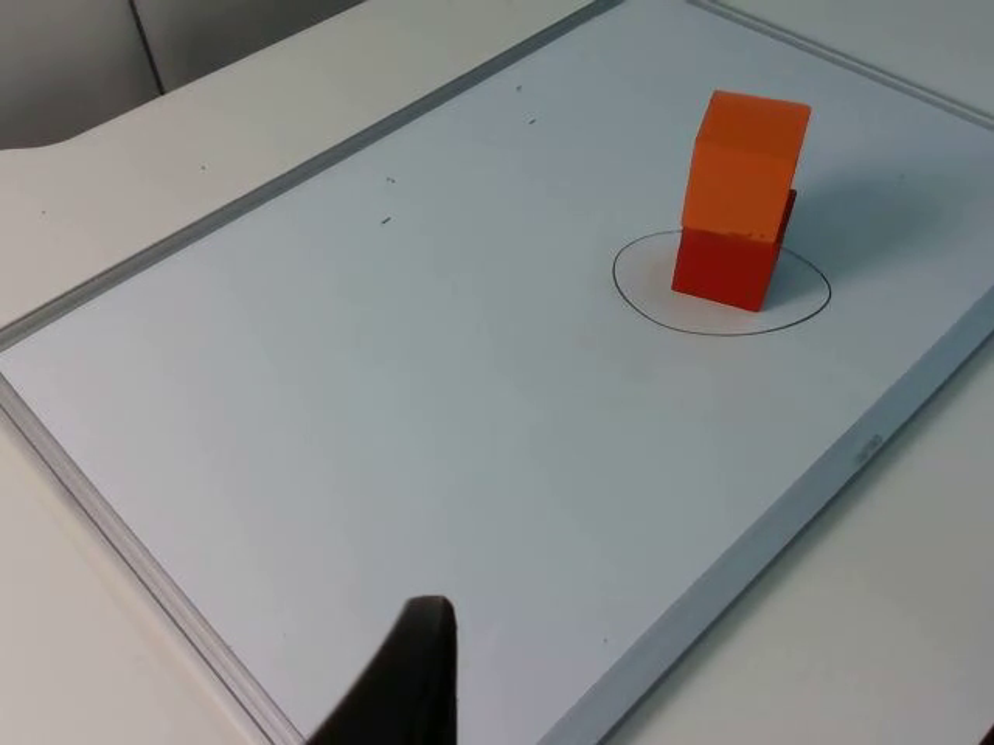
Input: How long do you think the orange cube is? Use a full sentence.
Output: The overall length of the orange cube works out to 2.7 inches.
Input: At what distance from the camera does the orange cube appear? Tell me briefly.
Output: The orange cube sits 18.2 inches from the camera.
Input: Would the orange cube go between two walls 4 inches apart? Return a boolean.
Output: True
